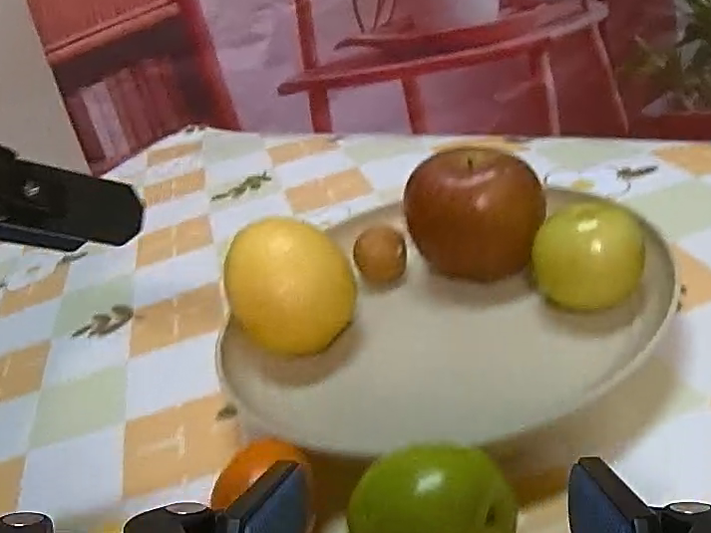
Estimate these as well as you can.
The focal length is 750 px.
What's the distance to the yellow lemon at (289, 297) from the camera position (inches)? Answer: 11.9 inches
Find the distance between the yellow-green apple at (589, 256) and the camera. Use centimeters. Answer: 29.2 centimeters
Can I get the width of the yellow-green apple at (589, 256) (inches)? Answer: 1.9 inches
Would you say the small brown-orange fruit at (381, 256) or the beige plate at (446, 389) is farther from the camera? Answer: the small brown-orange fruit
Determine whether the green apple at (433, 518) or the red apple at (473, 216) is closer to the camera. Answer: the green apple
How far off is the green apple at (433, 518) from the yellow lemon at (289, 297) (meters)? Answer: 0.139 meters
